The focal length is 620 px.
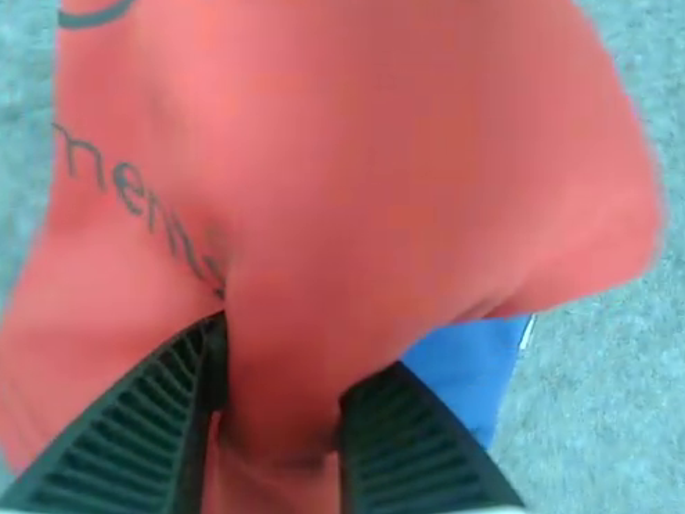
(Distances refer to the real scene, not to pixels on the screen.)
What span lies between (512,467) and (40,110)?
0.271m

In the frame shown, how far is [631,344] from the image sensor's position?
34.6 cm

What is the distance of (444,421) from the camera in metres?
0.099

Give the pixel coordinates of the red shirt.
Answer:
(332, 146)

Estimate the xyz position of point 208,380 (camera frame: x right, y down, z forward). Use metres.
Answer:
(-0.025, 0.023, 0.116)

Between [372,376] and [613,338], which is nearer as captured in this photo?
[372,376]

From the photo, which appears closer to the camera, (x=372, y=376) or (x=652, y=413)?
(x=372, y=376)

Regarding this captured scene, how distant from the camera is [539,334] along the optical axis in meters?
0.325

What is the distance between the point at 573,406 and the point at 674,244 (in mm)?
111

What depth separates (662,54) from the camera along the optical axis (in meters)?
0.361

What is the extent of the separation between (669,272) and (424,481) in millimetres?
319

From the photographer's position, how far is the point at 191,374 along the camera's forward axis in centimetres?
11.1

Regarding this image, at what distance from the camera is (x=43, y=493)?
80 mm

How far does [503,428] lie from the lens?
0.315 metres

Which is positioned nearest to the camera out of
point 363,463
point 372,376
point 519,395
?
point 363,463

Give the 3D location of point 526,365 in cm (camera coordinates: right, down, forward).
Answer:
(9.3, 5.4, 32.2)

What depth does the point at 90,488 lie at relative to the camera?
8.2cm

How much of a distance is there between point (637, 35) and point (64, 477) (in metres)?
0.373

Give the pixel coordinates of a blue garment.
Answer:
[467, 374]
